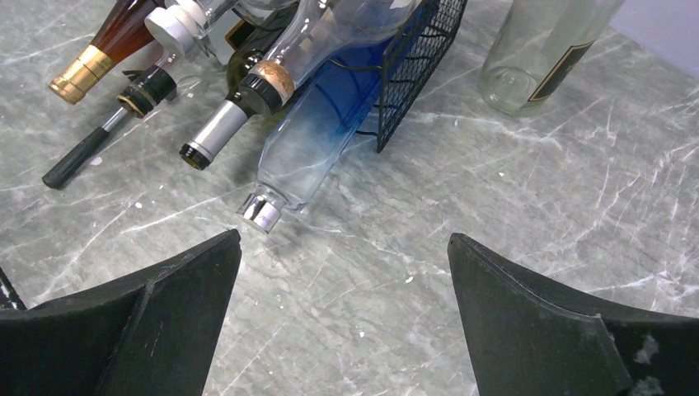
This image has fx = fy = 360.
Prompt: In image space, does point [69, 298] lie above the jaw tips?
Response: No.

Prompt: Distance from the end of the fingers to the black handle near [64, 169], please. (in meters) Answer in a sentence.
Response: I estimate 0.385 m.

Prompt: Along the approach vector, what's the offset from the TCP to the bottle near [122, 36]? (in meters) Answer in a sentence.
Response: The bottle near [122, 36] is 0.304 m ahead.

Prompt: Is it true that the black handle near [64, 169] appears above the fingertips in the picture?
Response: Yes.

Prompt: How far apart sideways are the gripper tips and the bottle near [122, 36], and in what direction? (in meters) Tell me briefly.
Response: 0.254 m to the left, more or less.

